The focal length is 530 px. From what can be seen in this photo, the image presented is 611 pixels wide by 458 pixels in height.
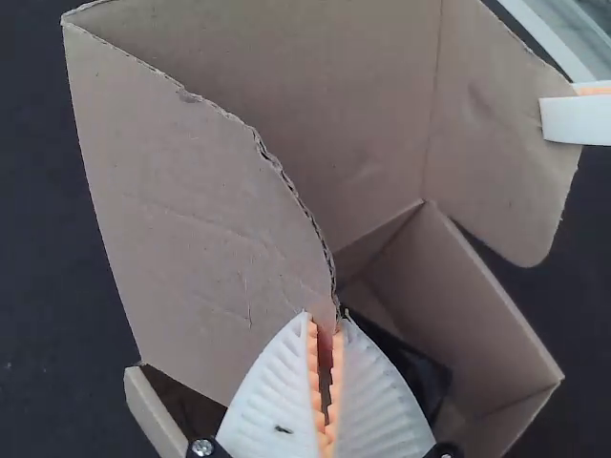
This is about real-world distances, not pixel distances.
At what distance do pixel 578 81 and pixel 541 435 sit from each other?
0.534 meters

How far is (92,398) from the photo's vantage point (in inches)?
9.59

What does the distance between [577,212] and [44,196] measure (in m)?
0.473

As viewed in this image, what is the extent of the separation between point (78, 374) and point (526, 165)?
258mm

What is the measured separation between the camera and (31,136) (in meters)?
0.309

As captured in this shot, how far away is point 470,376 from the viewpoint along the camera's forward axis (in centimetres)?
28.9

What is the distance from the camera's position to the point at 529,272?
40.8 cm

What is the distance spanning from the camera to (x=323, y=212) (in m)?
0.242

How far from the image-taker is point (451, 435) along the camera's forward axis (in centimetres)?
29.7

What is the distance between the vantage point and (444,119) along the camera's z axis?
0.252 m

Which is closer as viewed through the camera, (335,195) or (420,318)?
(335,195)

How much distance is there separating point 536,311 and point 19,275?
37.2 centimetres

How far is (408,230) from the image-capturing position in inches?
11.55

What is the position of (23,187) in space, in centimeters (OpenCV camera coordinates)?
(-20.1, -3.4, 28.9)

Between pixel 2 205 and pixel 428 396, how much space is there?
285 millimetres

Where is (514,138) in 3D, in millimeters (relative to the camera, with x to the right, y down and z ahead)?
(90, -49, 240)

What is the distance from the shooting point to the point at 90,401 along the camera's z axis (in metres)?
0.242

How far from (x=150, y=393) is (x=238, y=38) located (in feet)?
0.435

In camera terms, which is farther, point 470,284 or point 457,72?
point 470,284

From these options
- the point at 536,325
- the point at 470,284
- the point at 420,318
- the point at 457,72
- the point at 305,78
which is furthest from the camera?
the point at 536,325

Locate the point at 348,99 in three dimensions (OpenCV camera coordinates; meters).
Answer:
(0.008, -0.060, 0.220)

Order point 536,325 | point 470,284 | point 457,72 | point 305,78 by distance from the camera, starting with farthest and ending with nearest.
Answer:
point 536,325 > point 470,284 > point 457,72 > point 305,78

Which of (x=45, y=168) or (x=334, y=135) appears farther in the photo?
(x=45, y=168)
